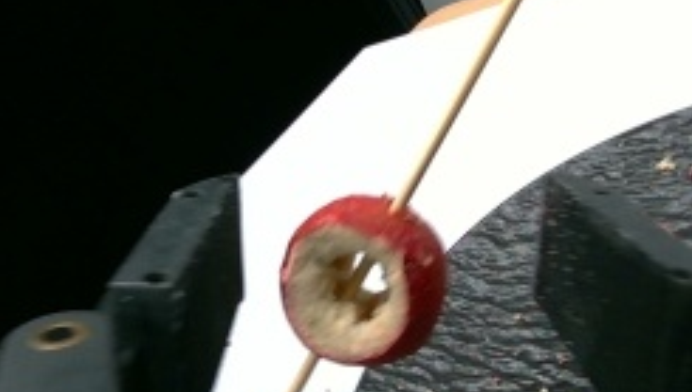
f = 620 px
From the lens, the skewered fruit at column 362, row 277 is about eleven centimetres away.
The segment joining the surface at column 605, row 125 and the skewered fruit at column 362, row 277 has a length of twenty centimetres.
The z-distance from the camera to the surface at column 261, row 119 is one hundred forty centimetres.
